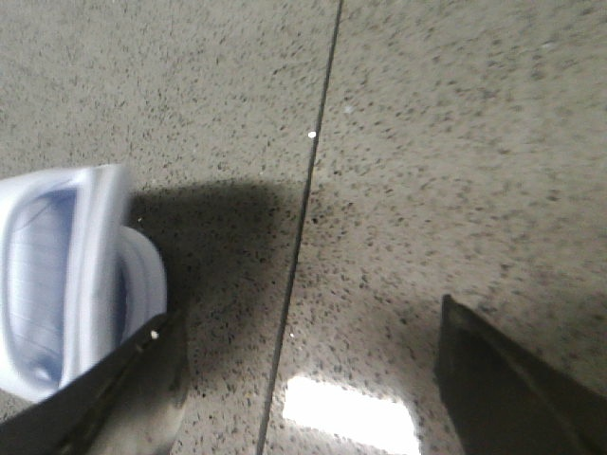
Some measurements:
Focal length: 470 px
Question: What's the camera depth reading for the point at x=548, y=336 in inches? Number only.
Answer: 6.3

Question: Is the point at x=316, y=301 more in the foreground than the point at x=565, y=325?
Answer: no

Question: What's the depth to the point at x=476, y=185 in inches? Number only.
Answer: 7.3

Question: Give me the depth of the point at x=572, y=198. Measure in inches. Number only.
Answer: 6.6

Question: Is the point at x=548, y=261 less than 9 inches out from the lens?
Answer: yes

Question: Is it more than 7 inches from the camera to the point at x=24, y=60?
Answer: yes

